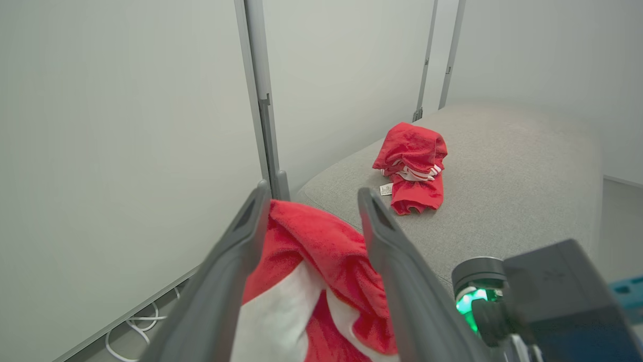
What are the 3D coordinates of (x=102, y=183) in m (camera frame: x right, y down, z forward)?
(-0.437, 0.005, 0.499)

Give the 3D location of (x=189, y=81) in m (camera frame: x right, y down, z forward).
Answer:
(-0.293, -0.220, 0.558)

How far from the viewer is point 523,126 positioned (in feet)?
2.650

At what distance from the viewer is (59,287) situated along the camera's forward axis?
497 mm

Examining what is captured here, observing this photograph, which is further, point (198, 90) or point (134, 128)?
point (198, 90)

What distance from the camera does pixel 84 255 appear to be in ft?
1.692

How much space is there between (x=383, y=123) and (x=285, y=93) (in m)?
0.675

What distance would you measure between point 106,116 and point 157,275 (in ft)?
1.347

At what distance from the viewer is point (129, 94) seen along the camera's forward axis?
1.586 feet

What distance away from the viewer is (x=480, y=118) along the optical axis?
2.914 ft

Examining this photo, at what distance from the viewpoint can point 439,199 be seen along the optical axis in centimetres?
47.7

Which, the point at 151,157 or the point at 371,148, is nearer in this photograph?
the point at 151,157

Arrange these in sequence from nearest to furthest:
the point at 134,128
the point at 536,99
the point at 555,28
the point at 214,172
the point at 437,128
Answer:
1. the point at 134,128
2. the point at 214,172
3. the point at 437,128
4. the point at 555,28
5. the point at 536,99

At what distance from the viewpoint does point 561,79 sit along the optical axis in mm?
1004

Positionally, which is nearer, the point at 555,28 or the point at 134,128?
the point at 134,128

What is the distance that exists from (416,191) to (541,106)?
3.492 ft

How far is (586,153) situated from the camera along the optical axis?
2.267 feet

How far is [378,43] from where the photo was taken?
1.015 m

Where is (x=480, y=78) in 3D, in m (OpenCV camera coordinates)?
(0.779, -0.501, 1.227)

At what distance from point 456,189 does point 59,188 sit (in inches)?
29.65

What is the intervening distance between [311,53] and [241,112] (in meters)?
0.300

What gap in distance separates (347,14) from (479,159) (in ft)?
2.048

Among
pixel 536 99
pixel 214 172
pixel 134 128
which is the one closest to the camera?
pixel 134 128
